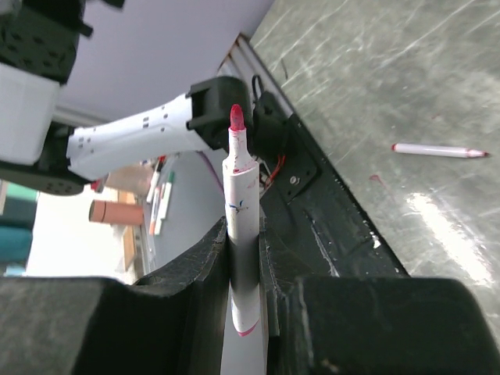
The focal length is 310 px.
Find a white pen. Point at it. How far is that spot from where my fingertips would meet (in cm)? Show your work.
Where the fingertips would meet: pixel (244, 223), depth ≈ 14.9 cm
White pen: pixel (240, 226), depth ≈ 11.8 cm
Forward = object depth − fingertip depth = 11.8 − 14.9 = -3.1 cm
Right of the fingertips ≈ -0.1 cm
Down from the fingertips ≈ -0.3 cm
Straight-line distance = √(forward² + right² + down²) = √((-3.1)² + (-0.1)² + (-0.3)²) = 3.1 cm
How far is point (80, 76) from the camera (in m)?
0.605
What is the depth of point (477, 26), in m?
0.289
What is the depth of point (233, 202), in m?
0.113
